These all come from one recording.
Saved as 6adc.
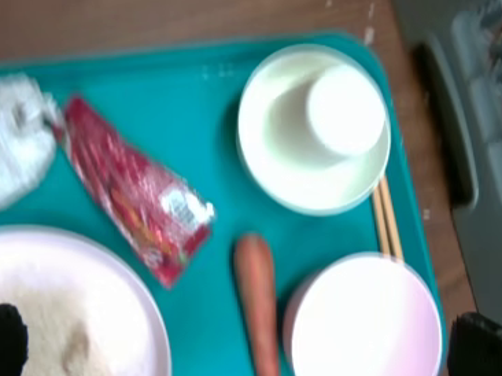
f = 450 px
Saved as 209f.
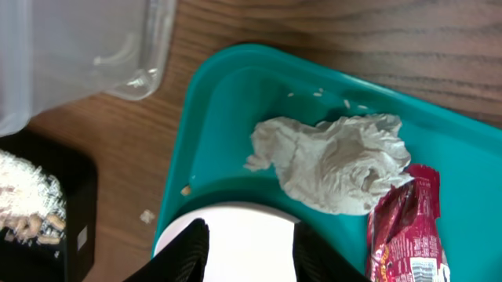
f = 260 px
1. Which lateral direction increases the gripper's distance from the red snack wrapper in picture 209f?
left
